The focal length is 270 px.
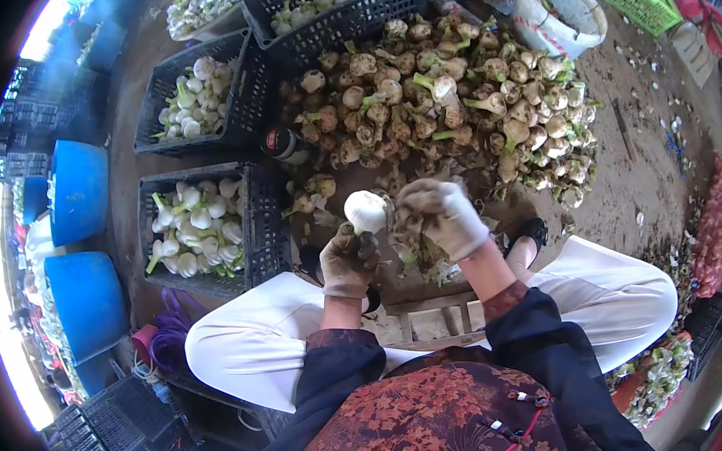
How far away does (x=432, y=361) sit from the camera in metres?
0.391

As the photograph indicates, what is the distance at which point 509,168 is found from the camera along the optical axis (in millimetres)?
541

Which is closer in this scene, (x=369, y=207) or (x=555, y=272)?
(x=369, y=207)

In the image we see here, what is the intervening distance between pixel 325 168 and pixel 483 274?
48.9cm

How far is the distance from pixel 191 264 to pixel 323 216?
40.3 centimetres

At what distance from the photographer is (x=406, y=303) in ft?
2.209

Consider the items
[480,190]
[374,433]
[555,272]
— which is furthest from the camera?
[480,190]

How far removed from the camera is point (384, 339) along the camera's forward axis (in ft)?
2.358

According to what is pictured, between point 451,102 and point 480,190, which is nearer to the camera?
point 451,102

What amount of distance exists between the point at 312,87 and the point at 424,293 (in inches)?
24.16

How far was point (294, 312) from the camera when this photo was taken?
467 mm

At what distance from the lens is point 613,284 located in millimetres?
271

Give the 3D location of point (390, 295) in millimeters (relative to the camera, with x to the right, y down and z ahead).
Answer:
(75, 185, 685)

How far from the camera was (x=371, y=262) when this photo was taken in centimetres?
41.0

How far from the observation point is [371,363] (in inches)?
14.78

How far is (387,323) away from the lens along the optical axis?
0.705 metres

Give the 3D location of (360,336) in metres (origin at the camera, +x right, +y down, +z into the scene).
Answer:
(-0.004, 0.171, 0.386)

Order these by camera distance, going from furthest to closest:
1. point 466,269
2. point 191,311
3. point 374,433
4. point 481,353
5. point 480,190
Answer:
1. point 191,311
2. point 480,190
3. point 481,353
4. point 466,269
5. point 374,433

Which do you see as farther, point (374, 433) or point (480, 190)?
point (480, 190)

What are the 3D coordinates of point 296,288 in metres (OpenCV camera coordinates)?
(-0.140, 0.134, 0.549)

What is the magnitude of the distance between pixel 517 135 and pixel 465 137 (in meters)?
0.118

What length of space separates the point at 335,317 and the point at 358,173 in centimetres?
39.3

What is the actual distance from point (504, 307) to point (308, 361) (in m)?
0.294
